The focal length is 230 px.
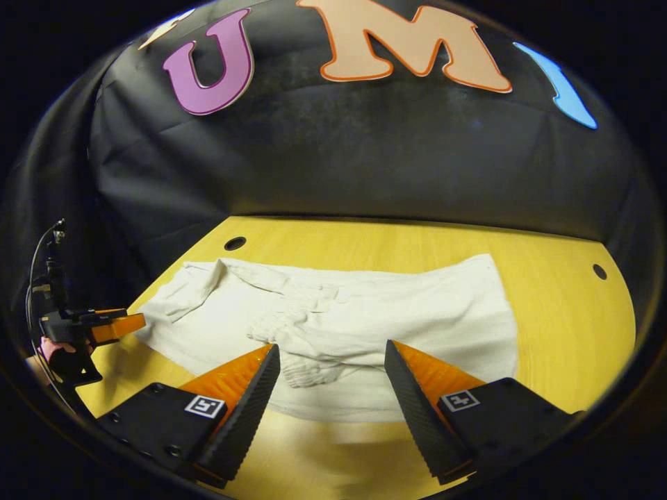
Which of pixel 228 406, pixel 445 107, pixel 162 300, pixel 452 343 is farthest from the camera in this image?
pixel 162 300

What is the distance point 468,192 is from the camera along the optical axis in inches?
14.39

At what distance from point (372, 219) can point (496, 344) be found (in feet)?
1.349

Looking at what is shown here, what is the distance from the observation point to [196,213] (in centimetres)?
62.1

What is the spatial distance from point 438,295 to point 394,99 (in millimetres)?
353

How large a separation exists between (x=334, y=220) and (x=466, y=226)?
1.041 feet

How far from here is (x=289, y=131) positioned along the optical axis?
1.218 feet

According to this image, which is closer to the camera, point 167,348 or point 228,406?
point 228,406

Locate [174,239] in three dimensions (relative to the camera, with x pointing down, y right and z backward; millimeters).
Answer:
(-46, -577, -655)

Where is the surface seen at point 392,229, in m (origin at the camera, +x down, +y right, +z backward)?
(-0.052, 0.130, -0.478)

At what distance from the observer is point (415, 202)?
427 millimetres

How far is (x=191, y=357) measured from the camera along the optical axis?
270mm

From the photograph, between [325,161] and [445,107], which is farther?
[325,161]

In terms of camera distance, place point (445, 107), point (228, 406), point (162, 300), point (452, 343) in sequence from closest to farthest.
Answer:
1. point (228, 406)
2. point (452, 343)
3. point (445, 107)
4. point (162, 300)

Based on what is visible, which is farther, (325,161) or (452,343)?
(325,161)

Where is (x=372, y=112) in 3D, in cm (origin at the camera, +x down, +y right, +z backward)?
(-27.1, 6.9, -31.3)

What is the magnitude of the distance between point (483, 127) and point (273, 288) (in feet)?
1.641

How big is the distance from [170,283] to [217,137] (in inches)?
15.87

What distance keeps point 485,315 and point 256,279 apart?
14.43 inches

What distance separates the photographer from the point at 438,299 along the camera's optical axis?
22.1 cm

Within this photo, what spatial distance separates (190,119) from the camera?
370 millimetres

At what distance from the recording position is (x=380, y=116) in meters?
0.314

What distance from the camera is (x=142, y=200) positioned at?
53.1 centimetres
